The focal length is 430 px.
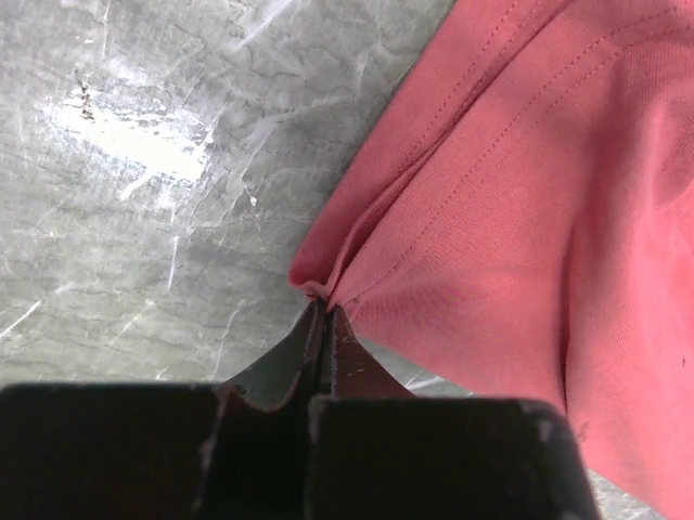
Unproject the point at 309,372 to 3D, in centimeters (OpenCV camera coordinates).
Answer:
(-0.7, 2.3, 8.7)

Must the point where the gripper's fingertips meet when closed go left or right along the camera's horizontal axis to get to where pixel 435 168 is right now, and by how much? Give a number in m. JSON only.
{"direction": "right", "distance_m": 0.035}

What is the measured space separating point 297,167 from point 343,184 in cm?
1.5

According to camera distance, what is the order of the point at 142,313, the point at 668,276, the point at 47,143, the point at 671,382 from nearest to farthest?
the point at 47,143
the point at 142,313
the point at 668,276
the point at 671,382

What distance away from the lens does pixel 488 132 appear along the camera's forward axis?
0.446 feet

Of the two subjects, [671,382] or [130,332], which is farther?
[671,382]

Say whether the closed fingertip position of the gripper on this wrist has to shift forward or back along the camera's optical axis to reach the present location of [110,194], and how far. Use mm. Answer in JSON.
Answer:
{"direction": "back", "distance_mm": 21}

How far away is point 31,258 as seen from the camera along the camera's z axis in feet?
0.437

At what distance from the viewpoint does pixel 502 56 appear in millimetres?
127

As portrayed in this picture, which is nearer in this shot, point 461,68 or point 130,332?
point 461,68

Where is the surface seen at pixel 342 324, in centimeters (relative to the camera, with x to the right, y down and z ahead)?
(-0.1, 1.8, 12.2)

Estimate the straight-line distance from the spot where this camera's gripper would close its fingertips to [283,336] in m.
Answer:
0.024

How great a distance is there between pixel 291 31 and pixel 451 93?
0.050 metres

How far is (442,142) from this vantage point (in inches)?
5.30

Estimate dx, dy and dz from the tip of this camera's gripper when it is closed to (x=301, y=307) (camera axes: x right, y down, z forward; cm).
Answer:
(-1.0, -0.1, 0.8)

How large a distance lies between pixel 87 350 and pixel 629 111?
0.202 metres

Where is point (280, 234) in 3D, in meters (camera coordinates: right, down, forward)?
(-0.022, -0.009, 0.143)

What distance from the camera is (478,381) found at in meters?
0.182

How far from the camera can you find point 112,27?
0.109 metres

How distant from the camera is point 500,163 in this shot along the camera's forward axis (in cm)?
14.1

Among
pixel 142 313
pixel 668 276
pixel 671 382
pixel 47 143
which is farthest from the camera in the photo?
pixel 671 382

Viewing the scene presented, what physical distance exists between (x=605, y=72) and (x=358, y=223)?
3.60 inches

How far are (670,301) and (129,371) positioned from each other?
0.220 m

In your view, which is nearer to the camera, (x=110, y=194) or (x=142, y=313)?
(x=110, y=194)

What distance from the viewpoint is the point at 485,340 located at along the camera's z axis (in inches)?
6.78

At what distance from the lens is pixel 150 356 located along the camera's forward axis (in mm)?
157

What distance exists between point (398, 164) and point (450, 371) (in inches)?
3.63
